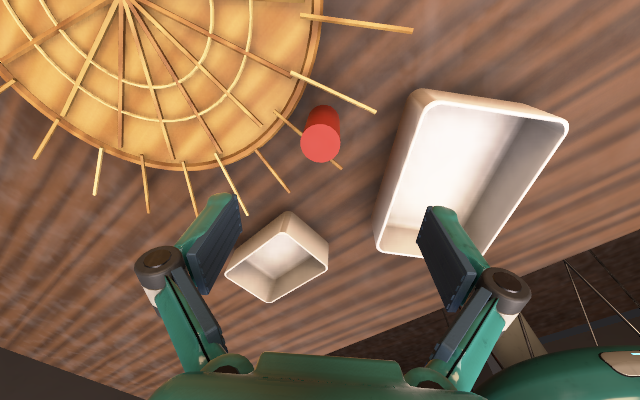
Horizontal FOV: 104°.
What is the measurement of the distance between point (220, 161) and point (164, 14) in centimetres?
14.1

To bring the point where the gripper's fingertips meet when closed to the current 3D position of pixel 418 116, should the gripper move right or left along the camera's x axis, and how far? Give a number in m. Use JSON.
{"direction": "right", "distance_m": 0.081}

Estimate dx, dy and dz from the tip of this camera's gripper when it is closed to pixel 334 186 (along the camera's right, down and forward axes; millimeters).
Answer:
(14, -27, 194)

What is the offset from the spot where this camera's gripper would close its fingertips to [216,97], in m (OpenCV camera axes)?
(-0.113, -0.116, 0.127)

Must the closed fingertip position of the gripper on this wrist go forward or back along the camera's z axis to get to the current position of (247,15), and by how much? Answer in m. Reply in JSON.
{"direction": "forward", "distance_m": 0.087}

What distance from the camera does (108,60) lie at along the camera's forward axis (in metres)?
0.249

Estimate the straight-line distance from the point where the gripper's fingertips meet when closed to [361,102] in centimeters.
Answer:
18.1

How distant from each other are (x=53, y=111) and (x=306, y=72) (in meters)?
0.286

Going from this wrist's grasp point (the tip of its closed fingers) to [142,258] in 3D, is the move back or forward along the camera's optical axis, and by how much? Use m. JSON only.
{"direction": "back", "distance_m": 0.046}

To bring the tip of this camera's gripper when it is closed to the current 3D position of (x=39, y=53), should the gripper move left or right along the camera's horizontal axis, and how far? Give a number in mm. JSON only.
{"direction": "left", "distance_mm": 281}

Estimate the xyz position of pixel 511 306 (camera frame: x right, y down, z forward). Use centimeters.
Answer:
(6.3, 3.5, 8.3)

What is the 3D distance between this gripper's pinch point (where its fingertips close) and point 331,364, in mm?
85

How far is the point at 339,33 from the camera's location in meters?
0.238

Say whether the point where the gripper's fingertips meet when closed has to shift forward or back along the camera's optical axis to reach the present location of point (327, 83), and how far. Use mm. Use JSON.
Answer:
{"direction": "forward", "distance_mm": 127}

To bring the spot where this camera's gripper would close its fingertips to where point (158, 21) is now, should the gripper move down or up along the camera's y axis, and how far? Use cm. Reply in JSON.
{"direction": "up", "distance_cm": 17.1}

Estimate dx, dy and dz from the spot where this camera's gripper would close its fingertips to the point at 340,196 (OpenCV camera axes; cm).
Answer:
(2.2, -1.4, 20.2)

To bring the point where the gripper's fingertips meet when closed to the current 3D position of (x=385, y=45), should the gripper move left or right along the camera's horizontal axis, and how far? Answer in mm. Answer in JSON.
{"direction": "right", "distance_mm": 57}

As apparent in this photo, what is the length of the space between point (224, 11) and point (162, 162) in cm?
18.1

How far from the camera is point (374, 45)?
24.2cm

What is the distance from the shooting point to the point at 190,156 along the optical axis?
302 mm
